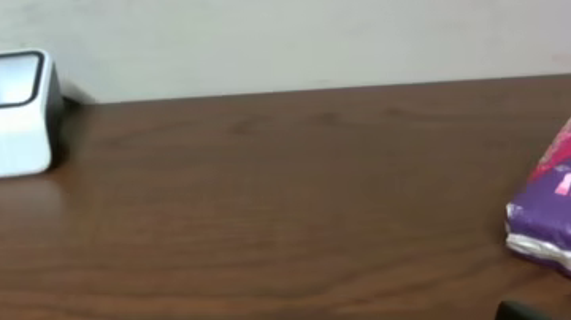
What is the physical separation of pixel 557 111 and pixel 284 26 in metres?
0.296

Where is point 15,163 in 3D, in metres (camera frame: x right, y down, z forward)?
(-0.253, 0.003, 0.453)

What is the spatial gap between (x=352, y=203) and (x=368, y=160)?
0.073 m

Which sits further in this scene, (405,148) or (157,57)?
(157,57)

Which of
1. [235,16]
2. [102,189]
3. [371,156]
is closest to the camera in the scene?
[102,189]

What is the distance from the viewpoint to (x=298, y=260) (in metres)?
0.361

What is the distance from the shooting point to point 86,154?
1.633 ft

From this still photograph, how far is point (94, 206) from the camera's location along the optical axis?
0.420 meters

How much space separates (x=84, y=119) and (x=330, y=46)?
294 mm

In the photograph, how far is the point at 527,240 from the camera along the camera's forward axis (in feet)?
1.134

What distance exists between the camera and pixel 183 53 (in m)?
0.590

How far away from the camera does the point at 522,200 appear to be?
348 millimetres

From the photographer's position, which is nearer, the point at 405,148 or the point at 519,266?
the point at 519,266

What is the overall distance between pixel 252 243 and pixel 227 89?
0.284 meters

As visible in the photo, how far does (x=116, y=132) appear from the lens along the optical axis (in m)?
0.539

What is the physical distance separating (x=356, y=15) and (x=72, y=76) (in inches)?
13.24

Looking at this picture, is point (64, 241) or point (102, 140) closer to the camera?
point (64, 241)

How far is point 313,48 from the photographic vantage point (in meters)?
0.604

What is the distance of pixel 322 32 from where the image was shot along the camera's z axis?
0.596 metres

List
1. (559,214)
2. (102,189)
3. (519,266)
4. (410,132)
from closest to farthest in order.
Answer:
(559,214)
(519,266)
(102,189)
(410,132)

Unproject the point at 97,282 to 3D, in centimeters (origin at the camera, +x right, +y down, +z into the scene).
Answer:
(-12.9, 8.5, 33.9)

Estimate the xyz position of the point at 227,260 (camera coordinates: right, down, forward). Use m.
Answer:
(-0.042, 0.071, 0.362)

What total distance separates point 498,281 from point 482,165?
149mm
